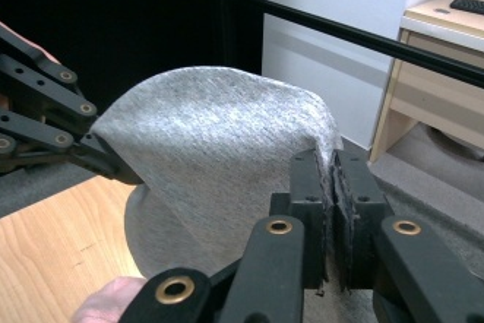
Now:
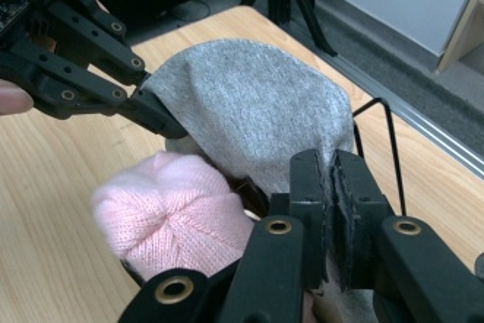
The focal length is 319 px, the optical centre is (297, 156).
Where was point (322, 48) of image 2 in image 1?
hidden
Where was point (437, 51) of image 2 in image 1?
[367, 146]
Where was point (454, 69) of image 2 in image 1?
[383, 159]
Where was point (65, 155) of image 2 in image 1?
[28, 280]
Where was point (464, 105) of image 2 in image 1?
[394, 191]
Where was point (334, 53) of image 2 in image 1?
hidden
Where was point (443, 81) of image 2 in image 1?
[375, 170]
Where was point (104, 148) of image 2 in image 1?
[65, 270]
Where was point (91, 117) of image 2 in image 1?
[55, 243]
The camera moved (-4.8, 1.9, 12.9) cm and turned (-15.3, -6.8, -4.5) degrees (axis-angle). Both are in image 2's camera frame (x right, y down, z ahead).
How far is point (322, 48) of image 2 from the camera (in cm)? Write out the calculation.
Same point in image 1: hidden, so can't triangulate
Depth ~ 143.7 cm
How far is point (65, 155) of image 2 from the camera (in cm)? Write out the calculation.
Same point in image 1: (28, 280)
Lens distortion: small
With the camera's turn undone = (28, 280) rotated by (15.3, 6.8, 4.5) degrees = (94, 166)
Parallax in x = 94 - 65 = 29 px
Pixels from centre = 94 - 297 = -203 px
Depth = (focal length * move right - pixels from centre * move ahead) / parallax = (319 * (-4.8) - (-203) * 12.9) / 29 = (-1531.2 - (-2618.7)) / 29 = 1087.5 / 29 = 37.5 cm
